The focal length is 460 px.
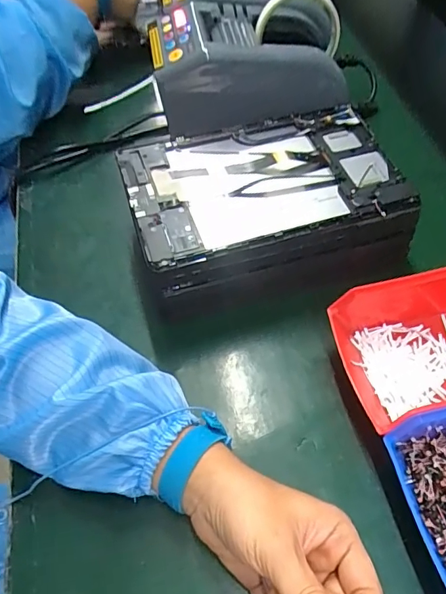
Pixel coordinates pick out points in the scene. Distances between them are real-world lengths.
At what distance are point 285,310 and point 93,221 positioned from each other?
0.786ft

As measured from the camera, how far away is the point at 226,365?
1.317ft

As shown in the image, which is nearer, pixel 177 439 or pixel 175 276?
pixel 177 439

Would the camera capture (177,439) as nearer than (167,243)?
Yes

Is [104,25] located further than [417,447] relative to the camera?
Yes

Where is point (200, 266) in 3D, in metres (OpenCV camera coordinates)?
(-0.017, -0.023, 0.377)

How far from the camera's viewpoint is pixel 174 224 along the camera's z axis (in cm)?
39.2

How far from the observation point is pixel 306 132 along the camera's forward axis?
45.1 cm

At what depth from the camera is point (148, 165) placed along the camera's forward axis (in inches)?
17.31

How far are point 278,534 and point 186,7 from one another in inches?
19.55

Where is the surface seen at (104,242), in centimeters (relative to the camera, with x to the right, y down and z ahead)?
(-12.5, -5.6, 51.2)

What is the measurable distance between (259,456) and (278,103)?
38.4 cm

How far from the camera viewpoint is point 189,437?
309 millimetres

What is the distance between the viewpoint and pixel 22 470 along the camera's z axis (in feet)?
1.130

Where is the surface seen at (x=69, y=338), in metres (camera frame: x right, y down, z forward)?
(-0.110, 0.032, 0.346)

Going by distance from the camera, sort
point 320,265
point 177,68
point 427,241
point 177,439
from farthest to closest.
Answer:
point 427,241 → point 177,68 → point 320,265 → point 177,439

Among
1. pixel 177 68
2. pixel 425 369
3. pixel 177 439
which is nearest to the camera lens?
pixel 177 439

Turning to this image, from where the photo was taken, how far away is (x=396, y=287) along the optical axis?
36.9cm

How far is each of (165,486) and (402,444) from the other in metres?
0.170

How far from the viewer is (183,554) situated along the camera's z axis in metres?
0.308

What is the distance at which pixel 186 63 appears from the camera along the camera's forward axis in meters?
0.457

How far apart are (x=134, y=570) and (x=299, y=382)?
0.617 feet

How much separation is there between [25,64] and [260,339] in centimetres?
43.3
